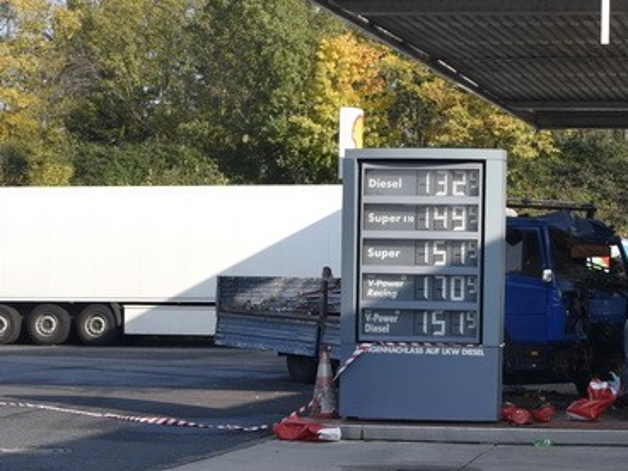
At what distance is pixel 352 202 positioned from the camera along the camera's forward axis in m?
17.1

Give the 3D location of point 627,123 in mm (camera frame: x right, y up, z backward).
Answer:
(6623, 2372, -34174)

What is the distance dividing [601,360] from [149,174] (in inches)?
1546

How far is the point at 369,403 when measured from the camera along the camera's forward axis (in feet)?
55.8

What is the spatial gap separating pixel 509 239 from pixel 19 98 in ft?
153

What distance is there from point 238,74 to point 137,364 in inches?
1400

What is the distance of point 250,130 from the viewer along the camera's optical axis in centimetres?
6180

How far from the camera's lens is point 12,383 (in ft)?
79.4

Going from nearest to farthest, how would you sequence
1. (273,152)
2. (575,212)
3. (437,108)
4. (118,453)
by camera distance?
(118,453) < (575,212) < (437,108) < (273,152)

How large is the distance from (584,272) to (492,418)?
5.10 metres

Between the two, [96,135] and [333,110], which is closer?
[333,110]

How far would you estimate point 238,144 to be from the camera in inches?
2453

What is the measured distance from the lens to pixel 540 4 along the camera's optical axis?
2069 centimetres

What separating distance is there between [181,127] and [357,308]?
154ft

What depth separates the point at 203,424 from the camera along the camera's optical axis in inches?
725

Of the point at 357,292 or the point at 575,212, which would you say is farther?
the point at 575,212

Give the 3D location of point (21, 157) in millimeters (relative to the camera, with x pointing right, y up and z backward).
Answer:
(-10655, 2842, -61012)

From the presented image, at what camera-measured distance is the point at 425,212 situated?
17.0 meters

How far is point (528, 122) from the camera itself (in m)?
33.7

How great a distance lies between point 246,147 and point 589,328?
4189 centimetres

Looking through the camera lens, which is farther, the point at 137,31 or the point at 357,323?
the point at 137,31

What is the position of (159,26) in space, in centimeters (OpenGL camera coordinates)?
(-624, 851, -6731)

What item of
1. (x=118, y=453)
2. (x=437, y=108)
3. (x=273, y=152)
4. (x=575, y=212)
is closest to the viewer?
(x=118, y=453)
